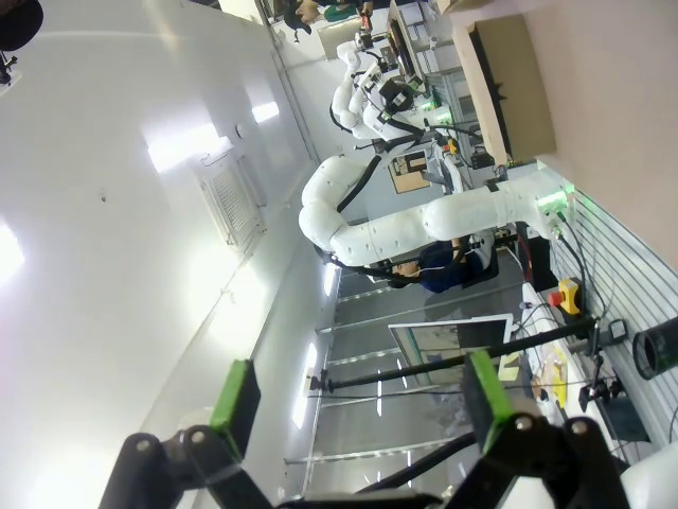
<question>How far does the box at [509, 85] lie from the point of view of this shot? Tell me briefly.</question>
<answer>Roughly 0.55 m.</answer>
<question>Which is farther out, the surface at [208, 20] or the surface at [100, 421]? Answer in a sentence.</question>
<answer>The surface at [208, 20] is the more distant one.</answer>
<question>Hey, which is nearer the camera, the surface at [158, 261] or the surface at [222, 211]? Answer in a sentence.</question>
<answer>The surface at [158, 261] is closer.</answer>
